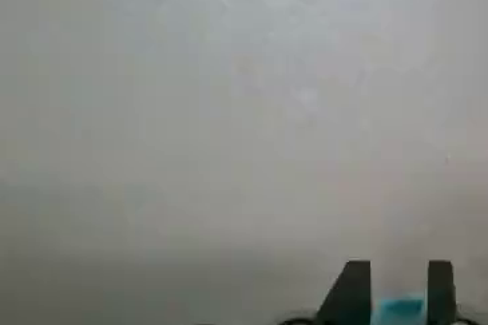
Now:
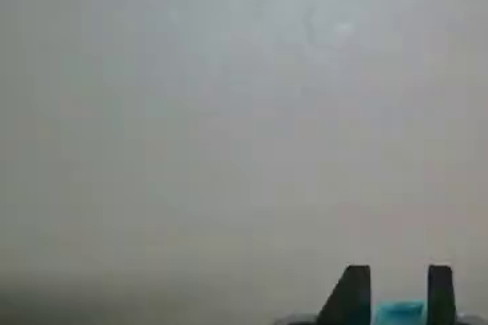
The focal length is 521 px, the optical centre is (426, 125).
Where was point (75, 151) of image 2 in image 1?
out of view
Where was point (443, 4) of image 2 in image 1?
[456, 95]
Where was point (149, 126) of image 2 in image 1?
out of view
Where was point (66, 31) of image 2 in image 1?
out of view
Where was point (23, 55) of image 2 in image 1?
out of view
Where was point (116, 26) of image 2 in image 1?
out of view
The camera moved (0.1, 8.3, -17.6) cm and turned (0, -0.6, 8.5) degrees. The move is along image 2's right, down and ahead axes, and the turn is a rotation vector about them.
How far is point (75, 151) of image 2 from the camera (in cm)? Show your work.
Same point in image 1: out of view, so can't triangulate
Depth by eye ~ 46.9 cm
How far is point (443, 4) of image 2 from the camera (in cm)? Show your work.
Same point in image 1: (456, 95)
Lens distortion: small
Without the rotation = (456, 95) rotated by (0, 0.6, -8.5) degrees = (457, 90)
Disparity in y = 90 - 4 = 86 px
Pixels from centre = 90 - 125 = -35 px
Depth = (focal length * move down - pixels from centre * move ahead) / disparity = (521 * 8.3 - (-35) * (-17.6)) / 86 = (4324.3 - 616) / 86 = 3708.3 / 86 = 43.1 cm
